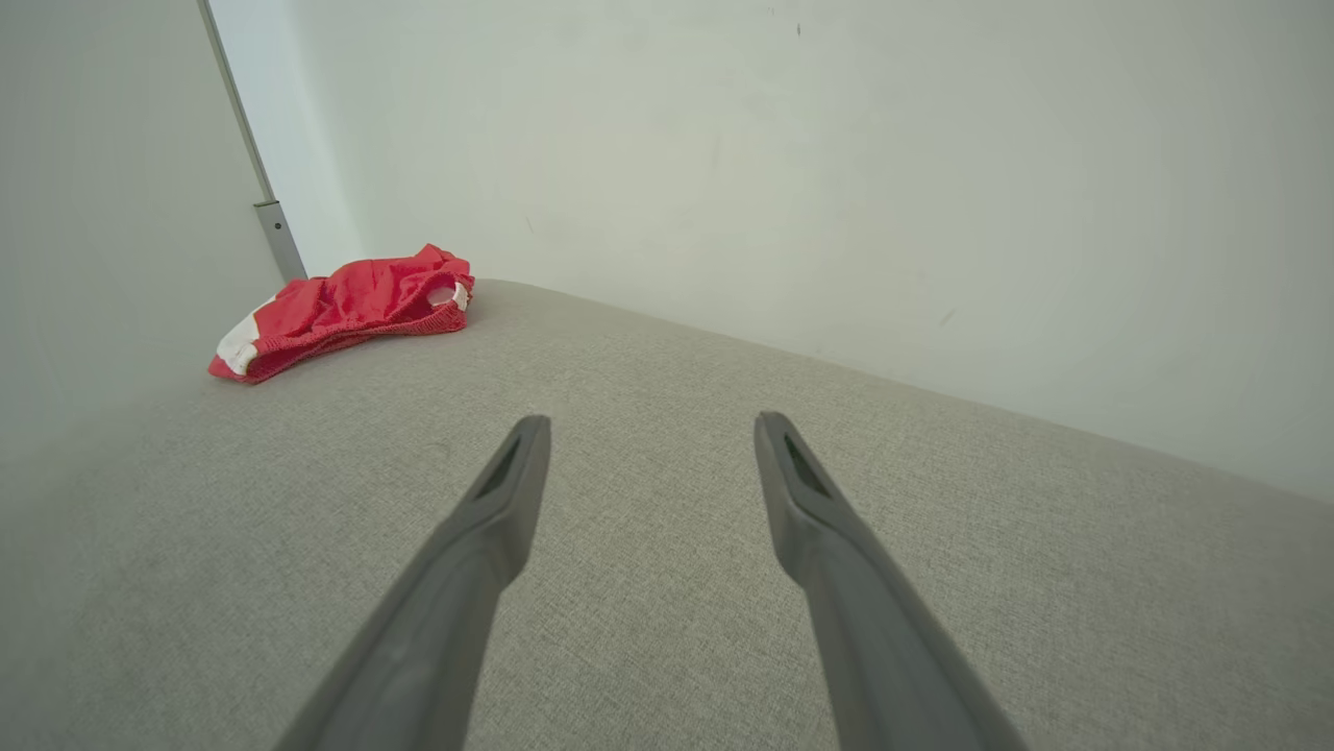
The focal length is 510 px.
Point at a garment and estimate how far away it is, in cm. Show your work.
Location: (345, 308)
Edges: (218, 345), (473, 278)
Size in the image = √((473 - 218)² + (345 - 278)²) = 264 px
Actual size ≈ 22.5 cm
Distance = focal length · actual size / size in the image = 510 · 22.5 / 264 = 43.5 cm
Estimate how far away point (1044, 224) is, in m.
0.427
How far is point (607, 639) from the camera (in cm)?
20.0
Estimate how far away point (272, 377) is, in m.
0.398
